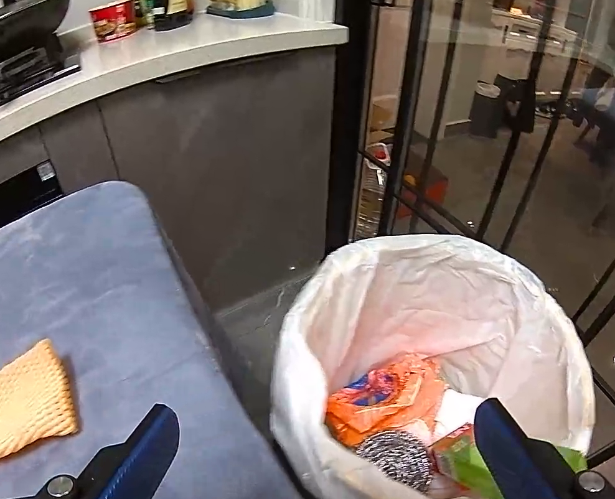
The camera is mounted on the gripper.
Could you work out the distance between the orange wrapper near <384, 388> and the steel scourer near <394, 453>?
Around 91 mm, point to point.
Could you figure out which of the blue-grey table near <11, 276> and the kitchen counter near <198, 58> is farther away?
I'd go with the kitchen counter.
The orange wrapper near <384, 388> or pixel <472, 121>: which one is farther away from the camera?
Pixel <472, 121> is further away.
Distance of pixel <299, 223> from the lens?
1082 mm.
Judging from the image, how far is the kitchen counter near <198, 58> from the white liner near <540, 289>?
652 mm or so.
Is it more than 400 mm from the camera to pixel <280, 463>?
No.
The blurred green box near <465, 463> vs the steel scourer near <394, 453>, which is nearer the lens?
The blurred green box is closer.
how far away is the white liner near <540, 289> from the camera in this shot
Close to 302 mm.
